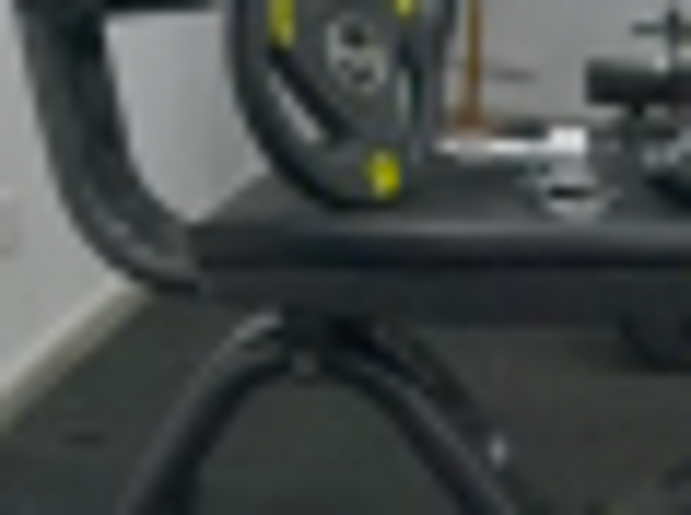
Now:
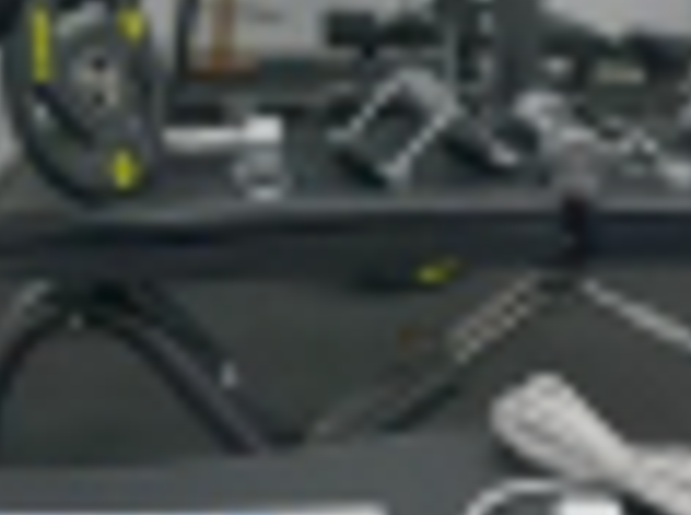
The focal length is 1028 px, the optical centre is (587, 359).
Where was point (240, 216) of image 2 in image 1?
[539, 239]
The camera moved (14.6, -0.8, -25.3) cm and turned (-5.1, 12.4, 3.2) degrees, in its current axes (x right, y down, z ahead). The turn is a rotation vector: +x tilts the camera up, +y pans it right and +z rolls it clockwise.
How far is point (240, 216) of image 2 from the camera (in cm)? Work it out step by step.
Same point in image 1: (539, 239)
Lens distortion: too large to triangulate
Depth ≈ 101.7 cm
